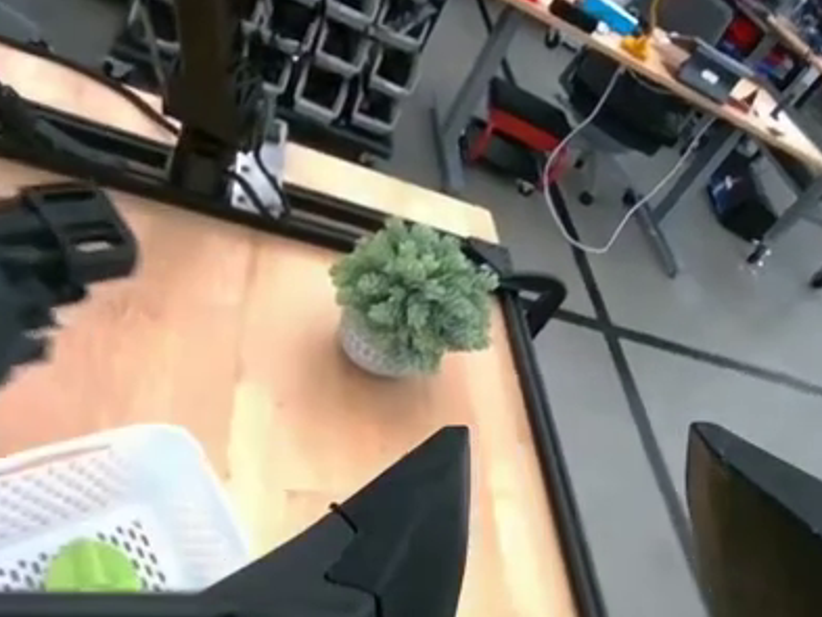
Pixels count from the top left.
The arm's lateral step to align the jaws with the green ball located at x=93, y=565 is 25 centimetres to the left.
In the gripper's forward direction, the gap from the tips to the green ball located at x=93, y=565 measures 22 centimetres.
